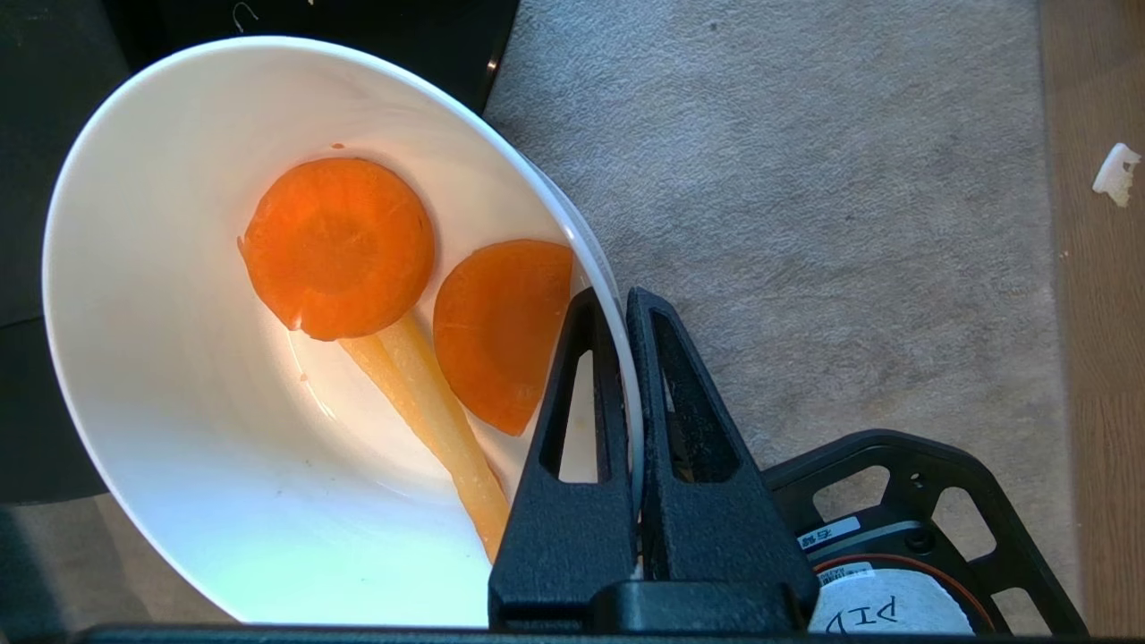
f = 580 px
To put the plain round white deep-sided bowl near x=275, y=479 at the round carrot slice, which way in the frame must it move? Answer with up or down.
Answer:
Up
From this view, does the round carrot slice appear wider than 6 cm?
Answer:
No
